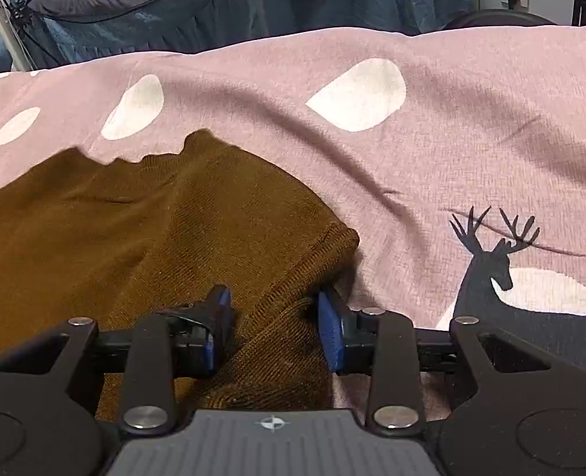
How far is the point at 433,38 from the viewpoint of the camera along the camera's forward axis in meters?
0.258

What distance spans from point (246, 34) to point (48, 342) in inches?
29.99

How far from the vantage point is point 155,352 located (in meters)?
0.077

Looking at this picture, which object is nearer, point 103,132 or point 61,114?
point 103,132

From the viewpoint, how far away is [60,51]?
1281mm

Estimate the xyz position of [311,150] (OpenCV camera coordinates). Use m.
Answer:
(0.010, -0.046, 0.220)

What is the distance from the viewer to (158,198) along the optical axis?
228 mm

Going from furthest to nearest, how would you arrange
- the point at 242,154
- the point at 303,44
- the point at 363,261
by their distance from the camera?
the point at 303,44 → the point at 242,154 → the point at 363,261

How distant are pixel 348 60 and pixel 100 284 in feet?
0.674

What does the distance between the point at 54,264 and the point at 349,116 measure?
188 millimetres

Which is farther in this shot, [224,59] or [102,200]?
[224,59]

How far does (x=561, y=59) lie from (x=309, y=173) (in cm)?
17.2

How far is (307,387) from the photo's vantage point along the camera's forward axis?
12.0 cm

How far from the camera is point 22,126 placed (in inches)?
15.46

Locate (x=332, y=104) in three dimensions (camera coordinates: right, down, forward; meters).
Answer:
(0.023, -0.077, 0.237)

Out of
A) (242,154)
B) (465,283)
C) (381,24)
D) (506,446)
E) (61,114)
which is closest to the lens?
(506,446)

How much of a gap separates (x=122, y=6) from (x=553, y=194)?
3.574 ft

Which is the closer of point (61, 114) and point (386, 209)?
point (386, 209)

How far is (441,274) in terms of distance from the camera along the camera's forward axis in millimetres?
150

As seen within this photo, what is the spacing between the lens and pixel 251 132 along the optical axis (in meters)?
0.248

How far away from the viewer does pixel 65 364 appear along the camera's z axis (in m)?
0.069

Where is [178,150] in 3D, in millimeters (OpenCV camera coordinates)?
(-74, -56, 264)

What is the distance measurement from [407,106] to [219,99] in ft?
0.427
